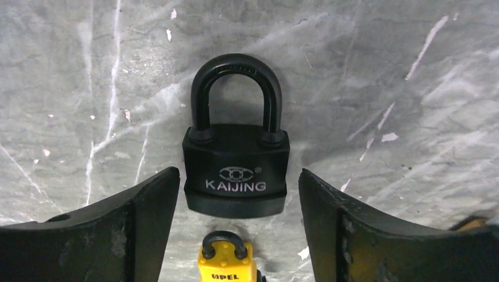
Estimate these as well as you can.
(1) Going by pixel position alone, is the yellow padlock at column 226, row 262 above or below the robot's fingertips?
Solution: below
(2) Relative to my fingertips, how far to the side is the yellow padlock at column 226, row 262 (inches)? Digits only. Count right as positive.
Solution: -0.5
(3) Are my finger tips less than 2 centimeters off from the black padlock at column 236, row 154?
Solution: no
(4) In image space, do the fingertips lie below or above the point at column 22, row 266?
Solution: above
